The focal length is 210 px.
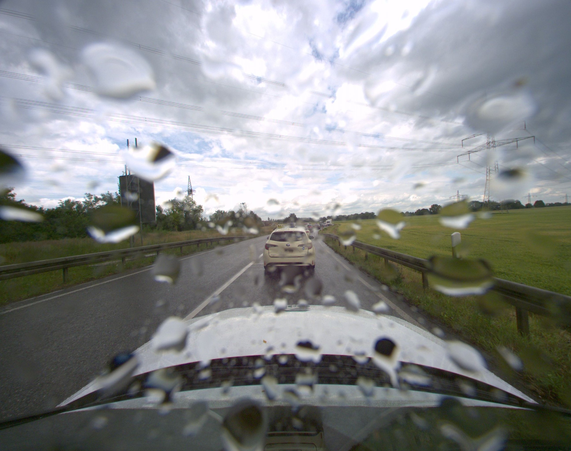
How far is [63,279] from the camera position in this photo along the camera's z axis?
6738 mm

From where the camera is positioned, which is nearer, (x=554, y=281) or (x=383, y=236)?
(x=554, y=281)

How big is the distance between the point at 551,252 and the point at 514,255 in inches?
97.1

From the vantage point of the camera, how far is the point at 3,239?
85.6 ft

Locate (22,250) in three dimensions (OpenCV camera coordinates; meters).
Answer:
(-14.51, 1.38, 11.59)

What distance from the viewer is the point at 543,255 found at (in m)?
12.4

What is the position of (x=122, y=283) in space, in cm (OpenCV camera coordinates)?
(-468, 164, 598)

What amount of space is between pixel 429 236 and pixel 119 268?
3114 centimetres

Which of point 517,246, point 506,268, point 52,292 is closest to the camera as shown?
point 52,292

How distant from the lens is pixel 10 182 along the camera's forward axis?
12053 mm

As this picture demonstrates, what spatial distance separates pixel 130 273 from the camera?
23.7ft

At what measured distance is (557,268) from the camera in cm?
984

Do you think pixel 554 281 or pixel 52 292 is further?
pixel 554 281

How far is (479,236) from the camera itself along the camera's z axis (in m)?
23.1

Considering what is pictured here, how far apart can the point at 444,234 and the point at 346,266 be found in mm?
27811

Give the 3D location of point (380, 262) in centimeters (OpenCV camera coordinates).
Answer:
(325, 135, 767)

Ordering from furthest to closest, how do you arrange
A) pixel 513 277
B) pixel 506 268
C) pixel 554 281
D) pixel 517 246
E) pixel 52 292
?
pixel 517 246
pixel 506 268
pixel 513 277
pixel 554 281
pixel 52 292

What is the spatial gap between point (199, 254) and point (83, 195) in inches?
2090

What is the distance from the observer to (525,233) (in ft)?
75.0

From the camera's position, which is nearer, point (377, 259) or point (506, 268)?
point (377, 259)

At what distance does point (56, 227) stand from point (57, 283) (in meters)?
37.0

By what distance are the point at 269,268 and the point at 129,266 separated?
603 cm

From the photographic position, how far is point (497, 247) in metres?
15.6
